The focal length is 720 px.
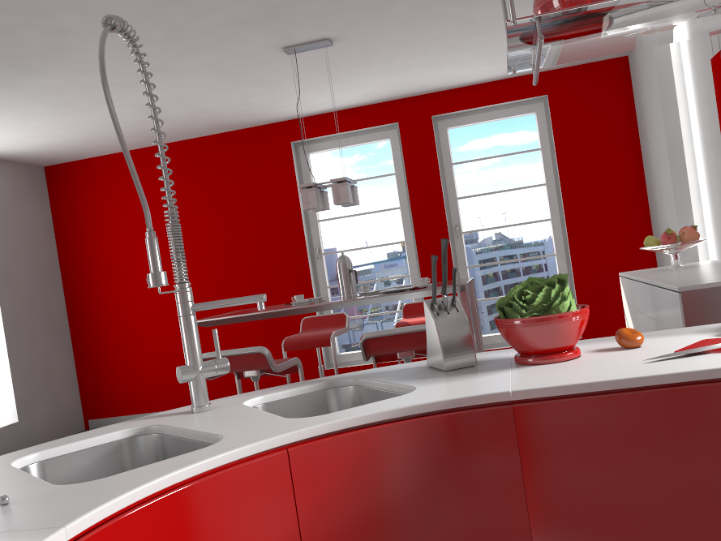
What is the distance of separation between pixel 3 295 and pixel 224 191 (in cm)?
209

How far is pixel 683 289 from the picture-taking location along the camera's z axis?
123 inches

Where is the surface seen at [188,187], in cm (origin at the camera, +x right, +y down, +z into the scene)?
(-161, -77, 681)

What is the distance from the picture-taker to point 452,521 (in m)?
1.43

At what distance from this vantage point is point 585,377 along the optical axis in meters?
1.44

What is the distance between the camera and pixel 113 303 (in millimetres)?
7009

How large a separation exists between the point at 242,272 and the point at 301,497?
5.48 m

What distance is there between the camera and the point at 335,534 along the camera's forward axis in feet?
4.51

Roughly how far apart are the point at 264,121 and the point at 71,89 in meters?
2.01

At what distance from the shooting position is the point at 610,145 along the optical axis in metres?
6.01

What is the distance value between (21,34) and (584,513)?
361 cm

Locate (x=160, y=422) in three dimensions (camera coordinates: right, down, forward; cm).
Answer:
(-46, 35, 166)

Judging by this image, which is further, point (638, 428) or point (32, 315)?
point (32, 315)

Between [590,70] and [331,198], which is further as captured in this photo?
[331,198]

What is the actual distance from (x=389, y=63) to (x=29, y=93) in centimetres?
242

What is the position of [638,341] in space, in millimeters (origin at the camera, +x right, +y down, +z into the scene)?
(662, 170, 1689)

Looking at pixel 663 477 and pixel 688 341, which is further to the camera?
pixel 688 341

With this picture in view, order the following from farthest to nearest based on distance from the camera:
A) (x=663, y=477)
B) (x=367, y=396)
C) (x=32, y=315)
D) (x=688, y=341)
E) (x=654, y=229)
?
(x=32, y=315) > (x=654, y=229) > (x=367, y=396) > (x=688, y=341) > (x=663, y=477)

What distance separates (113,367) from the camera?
7.03 m

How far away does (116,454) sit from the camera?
1635mm

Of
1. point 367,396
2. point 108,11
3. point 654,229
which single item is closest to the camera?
point 367,396

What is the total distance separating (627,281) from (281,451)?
3.75m

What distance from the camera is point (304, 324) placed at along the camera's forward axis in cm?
564
